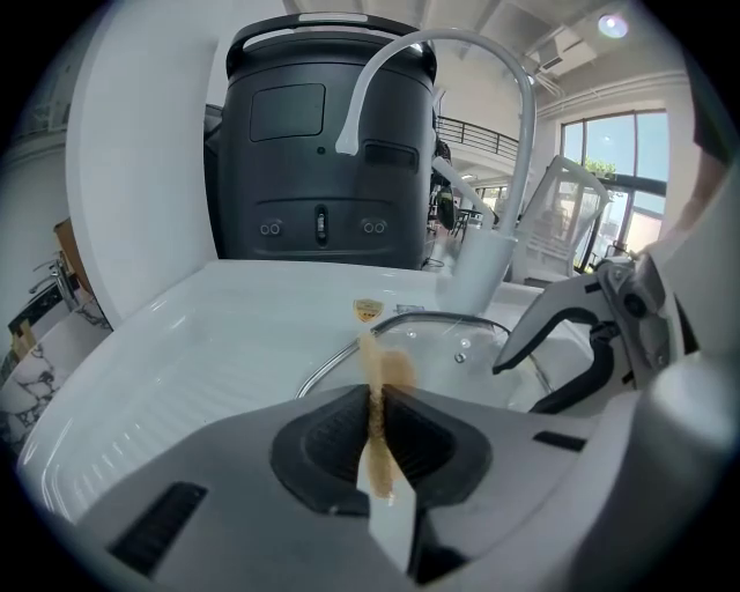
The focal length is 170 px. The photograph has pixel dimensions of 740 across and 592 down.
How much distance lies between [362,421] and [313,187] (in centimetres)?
39.9

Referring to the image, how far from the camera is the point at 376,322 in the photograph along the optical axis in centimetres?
20.3

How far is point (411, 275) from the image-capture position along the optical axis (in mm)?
257

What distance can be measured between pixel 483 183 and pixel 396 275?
23.385 ft

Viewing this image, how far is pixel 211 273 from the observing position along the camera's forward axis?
0.247m

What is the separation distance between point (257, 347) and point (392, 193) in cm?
39.0

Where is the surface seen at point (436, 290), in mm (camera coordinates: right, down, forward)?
(93, -6, 240)

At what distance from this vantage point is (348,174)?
318 mm

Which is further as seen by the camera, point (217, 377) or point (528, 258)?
point (528, 258)

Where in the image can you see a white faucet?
(527, 130)

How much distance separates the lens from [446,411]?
64mm

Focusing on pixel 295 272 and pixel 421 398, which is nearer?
pixel 421 398

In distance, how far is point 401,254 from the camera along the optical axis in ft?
1.436

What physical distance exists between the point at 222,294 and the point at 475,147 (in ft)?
20.512

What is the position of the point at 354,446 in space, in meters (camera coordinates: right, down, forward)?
(-0.010, 0.091, 0.084)

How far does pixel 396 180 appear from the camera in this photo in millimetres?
347

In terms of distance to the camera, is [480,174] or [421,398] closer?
[421,398]

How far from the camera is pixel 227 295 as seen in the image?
0.216 meters
